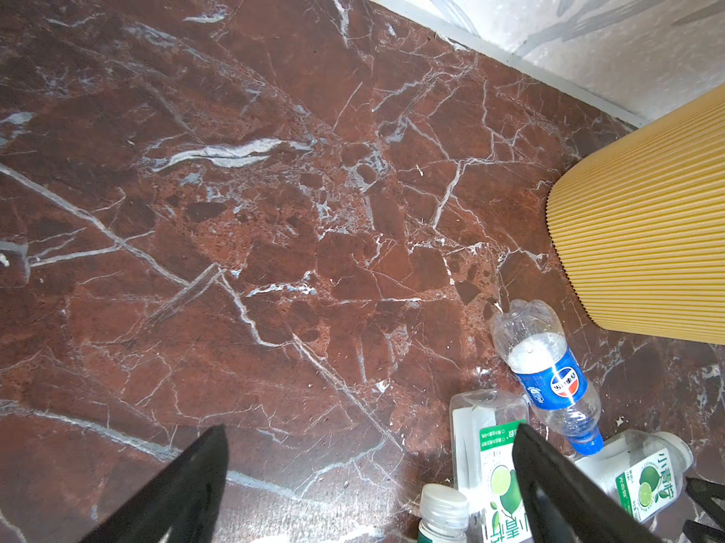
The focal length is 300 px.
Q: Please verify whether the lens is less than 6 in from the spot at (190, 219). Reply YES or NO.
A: NO.
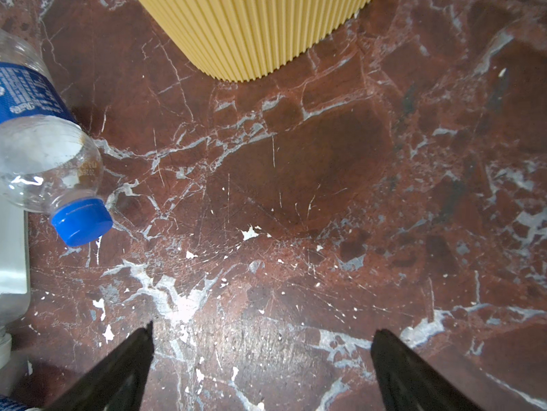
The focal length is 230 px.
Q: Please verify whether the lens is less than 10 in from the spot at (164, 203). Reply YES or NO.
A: YES.
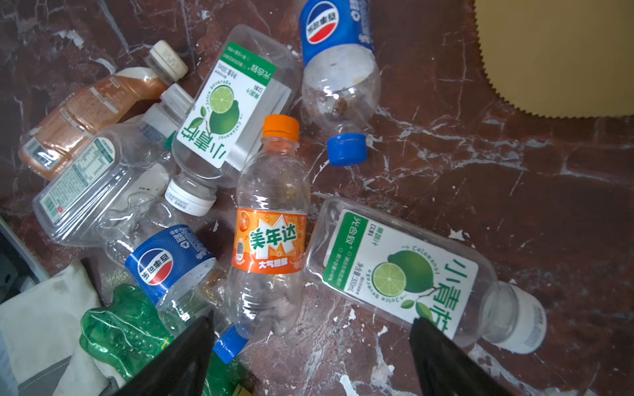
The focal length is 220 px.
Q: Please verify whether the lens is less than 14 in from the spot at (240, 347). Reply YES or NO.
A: YES.
